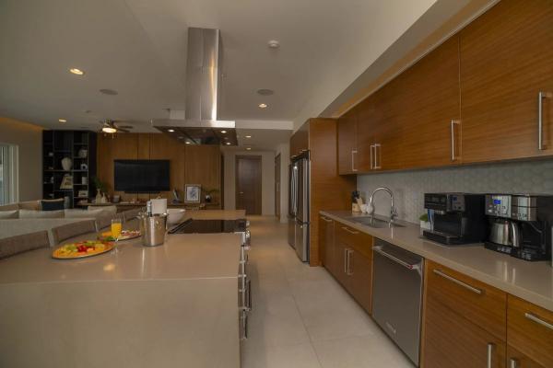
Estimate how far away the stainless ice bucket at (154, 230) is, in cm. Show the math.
Edge pixels: (152, 214), (152, 246)
True span: about 21.2 cm
Apparent span = 246 - 214 = 32 px
Focal length: about 250 px
Depth = focal length * true span / apparent span = 250 * 21.2 / 32 = 165.6 cm
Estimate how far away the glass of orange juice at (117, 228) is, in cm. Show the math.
Edge pixels: (116, 218), (116, 240)
True span: about 15.6 cm
Apparent span = 240 - 218 = 22 px
Depth = focal length * true span / apparent span = 250 * 15.6 / 22 = 177.3 cm
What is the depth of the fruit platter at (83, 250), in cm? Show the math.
Edge pixels: (51, 254), (114, 244)
True span: about 36.5 cm
Apparent span = sqrt((114 - 51)^2 + (254 - 244)^2) = 64 px
Depth = focal length * true span / apparent span = 250 * 36.5 / 64 = 142.6 cm
